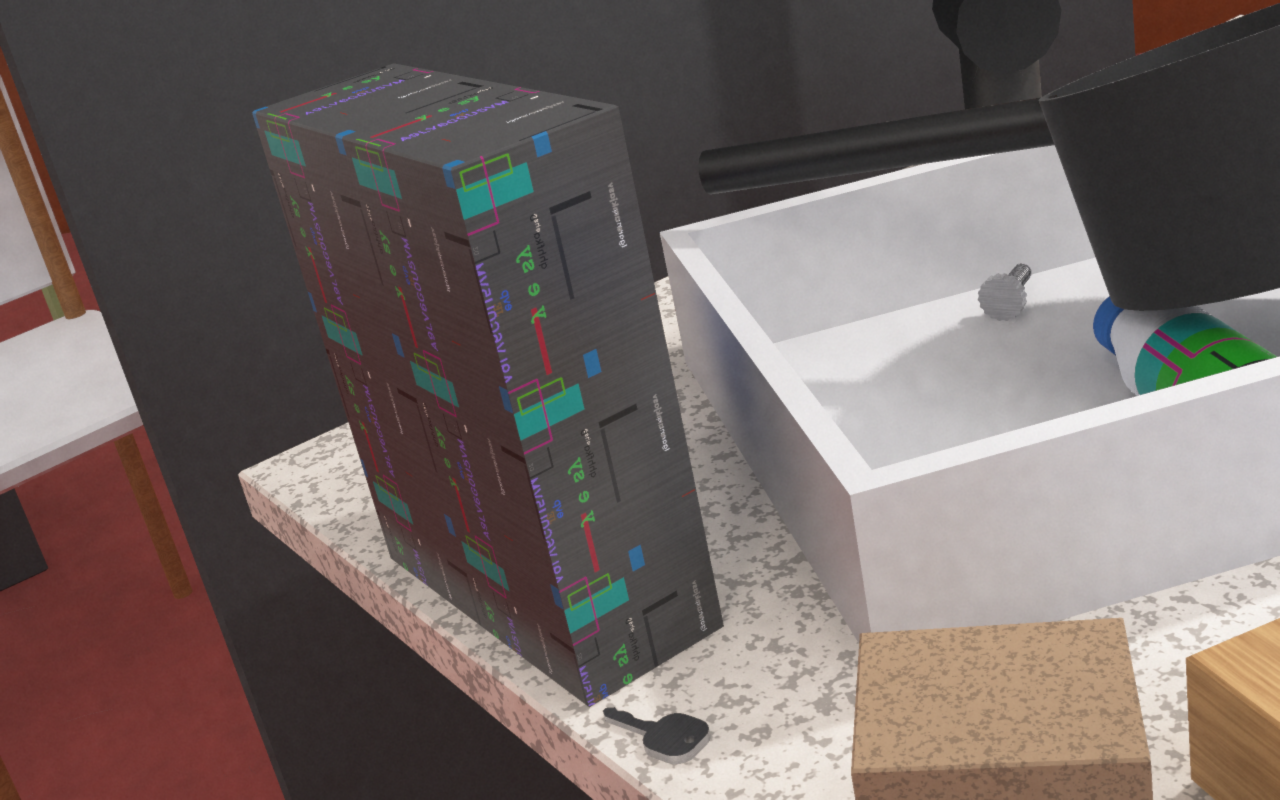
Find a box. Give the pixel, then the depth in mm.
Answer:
[502, 360], 500 mm

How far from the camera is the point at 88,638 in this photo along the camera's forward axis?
2.218 m

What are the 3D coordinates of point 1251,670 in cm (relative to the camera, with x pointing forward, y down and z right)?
(43.8, 7.8, 17.5)

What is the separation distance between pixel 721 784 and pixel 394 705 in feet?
1.846

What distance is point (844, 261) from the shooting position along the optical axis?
0.799 metres

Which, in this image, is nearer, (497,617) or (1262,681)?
(1262,681)

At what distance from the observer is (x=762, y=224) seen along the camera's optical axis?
781mm

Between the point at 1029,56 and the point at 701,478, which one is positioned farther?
the point at 1029,56

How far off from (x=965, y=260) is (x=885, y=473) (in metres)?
0.319

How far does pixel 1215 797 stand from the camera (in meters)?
0.460

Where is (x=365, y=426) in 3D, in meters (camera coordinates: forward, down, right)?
(0.641, 0.011, -0.115)

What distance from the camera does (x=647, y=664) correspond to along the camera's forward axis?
1.878 ft

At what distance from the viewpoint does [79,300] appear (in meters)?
2.072

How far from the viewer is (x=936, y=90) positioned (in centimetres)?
118.0

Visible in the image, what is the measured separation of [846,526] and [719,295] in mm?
188

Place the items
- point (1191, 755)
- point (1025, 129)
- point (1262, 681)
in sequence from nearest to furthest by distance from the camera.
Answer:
point (1262, 681)
point (1191, 755)
point (1025, 129)

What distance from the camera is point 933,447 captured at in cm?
67.8

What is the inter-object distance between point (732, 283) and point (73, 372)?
1.326 meters
